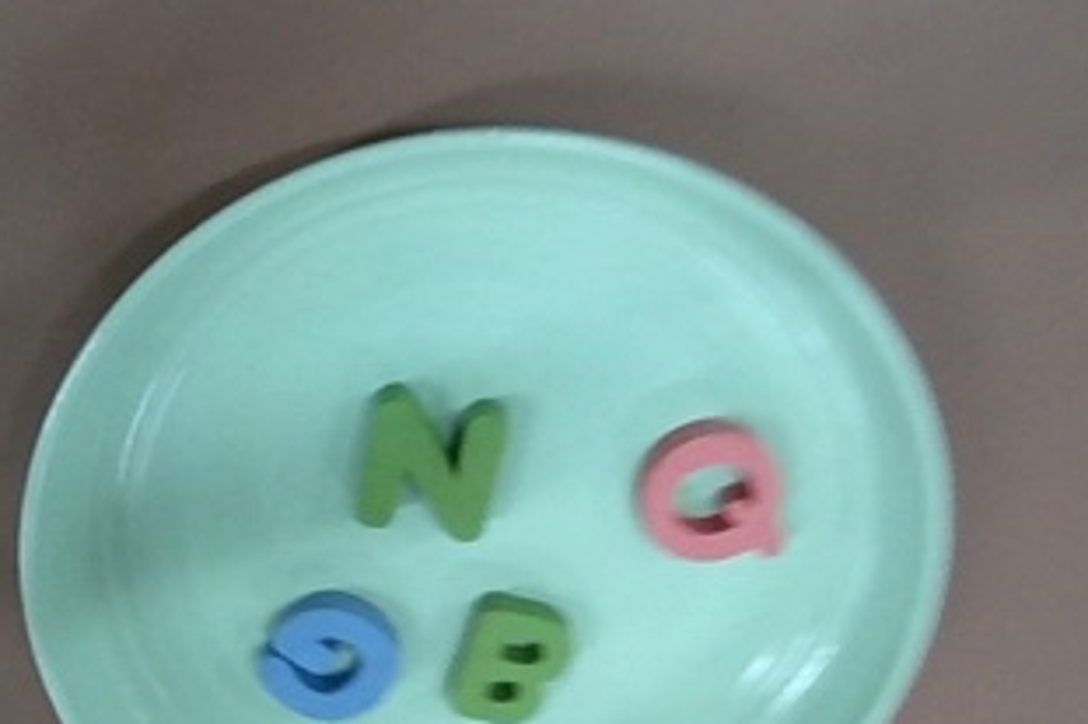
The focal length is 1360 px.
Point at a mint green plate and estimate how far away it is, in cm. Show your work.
Position in the image: (599, 288)
Edges: (22, 533), (949, 533)
Apparent size = 949 − 22 = 927 px
Real size ≈ 19.6 cm
Distance = focal length × real size / apparent size = 1360 × 19.6 / 927 = 28.8 cm
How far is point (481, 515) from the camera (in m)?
0.300
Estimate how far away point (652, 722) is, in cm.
33.2
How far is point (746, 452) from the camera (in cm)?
29.7
